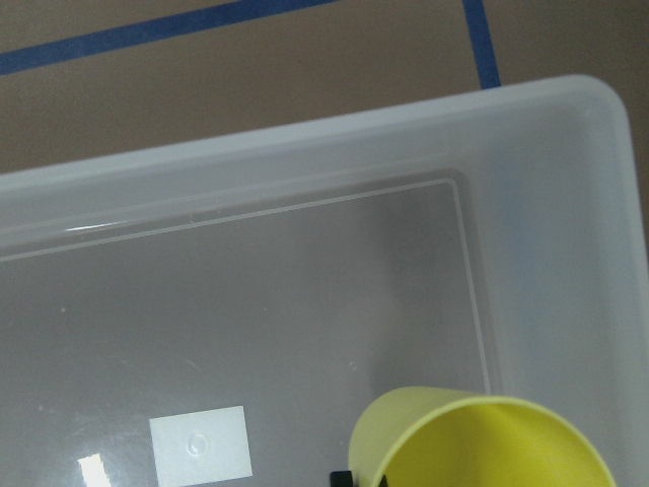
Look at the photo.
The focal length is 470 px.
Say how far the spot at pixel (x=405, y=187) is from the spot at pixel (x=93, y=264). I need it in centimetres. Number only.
15.2
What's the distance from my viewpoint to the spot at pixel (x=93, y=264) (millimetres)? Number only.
222
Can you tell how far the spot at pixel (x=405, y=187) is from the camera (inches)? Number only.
9.0
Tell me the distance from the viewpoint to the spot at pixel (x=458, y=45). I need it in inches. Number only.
9.0
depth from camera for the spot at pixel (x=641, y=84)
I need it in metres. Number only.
0.233
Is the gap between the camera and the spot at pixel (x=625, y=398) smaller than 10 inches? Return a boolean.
true
